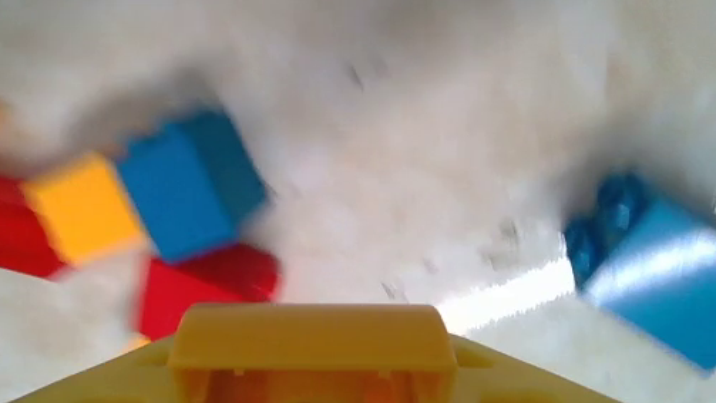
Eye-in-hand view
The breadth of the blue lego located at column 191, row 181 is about 4.1 centimeters.
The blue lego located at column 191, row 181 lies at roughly 17.7 centimeters from the camera.
